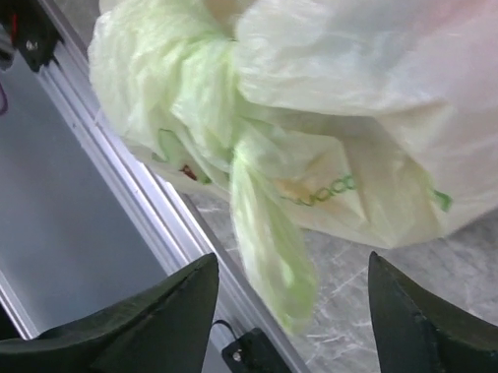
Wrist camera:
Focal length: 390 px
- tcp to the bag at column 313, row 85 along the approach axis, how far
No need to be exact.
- Approximately 2 in.
